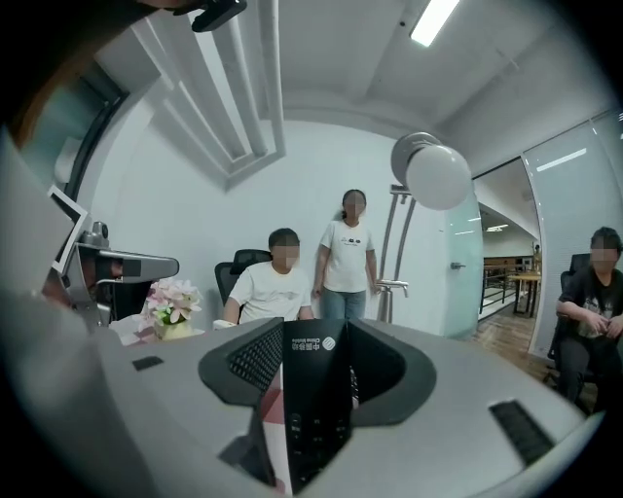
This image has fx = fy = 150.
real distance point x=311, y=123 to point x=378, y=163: 0.9 m
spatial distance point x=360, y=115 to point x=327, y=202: 1.5 m
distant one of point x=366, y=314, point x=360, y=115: point x=360, y=115
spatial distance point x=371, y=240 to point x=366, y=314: 0.7 m
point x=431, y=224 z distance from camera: 1.4 m
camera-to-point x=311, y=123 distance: 1.3 m
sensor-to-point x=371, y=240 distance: 1.2 m
